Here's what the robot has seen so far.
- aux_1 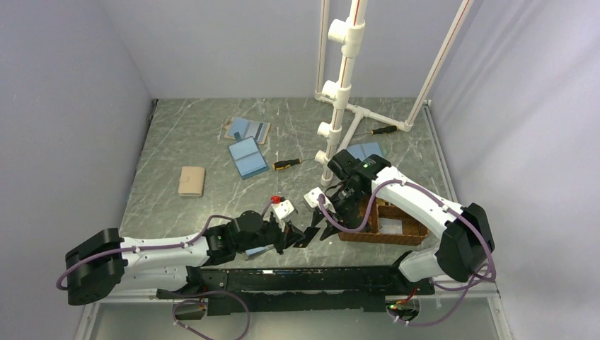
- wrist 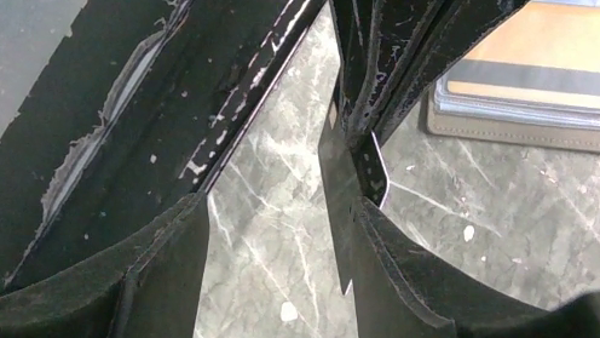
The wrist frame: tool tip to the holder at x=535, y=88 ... 0.190 m
